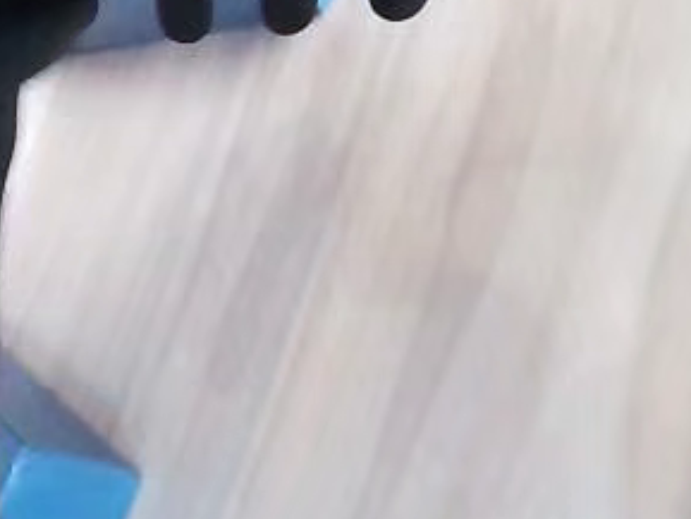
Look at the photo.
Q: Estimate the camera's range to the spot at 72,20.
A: 0.063 meters.
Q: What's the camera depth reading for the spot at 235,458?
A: 0.266 meters.
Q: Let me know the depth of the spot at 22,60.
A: 0.058 meters.
